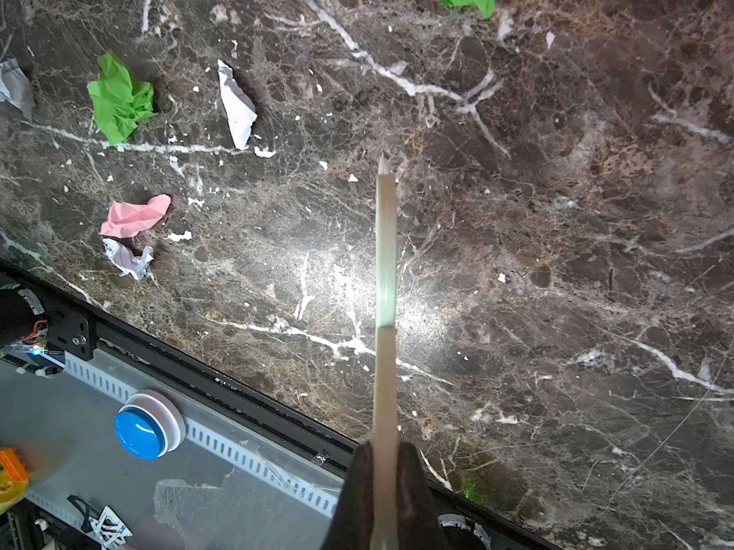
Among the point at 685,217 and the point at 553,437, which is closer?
the point at 685,217

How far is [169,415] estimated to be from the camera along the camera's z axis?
1.323 feet

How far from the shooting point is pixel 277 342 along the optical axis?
0.34m

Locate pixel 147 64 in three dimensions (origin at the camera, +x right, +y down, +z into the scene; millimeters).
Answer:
(-198, -178, 295)

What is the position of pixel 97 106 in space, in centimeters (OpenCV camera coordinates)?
(-25.3, -14.9, 30.9)

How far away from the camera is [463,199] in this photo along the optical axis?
24.7 centimetres

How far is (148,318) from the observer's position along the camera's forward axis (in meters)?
0.39

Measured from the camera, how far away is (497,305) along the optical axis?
0.26 meters

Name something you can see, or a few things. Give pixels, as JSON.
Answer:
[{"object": "brush", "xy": [385, 266]}]

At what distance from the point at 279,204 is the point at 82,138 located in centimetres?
23.0

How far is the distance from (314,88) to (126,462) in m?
0.57

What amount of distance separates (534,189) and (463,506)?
0.31 metres

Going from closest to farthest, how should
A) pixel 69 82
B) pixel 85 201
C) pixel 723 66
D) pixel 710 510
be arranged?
pixel 723 66, pixel 710 510, pixel 69 82, pixel 85 201

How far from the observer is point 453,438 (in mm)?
311

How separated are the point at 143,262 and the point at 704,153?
1.602 ft

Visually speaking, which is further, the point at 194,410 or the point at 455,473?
the point at 194,410

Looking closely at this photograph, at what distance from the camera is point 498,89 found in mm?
221

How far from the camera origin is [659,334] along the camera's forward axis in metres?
0.23
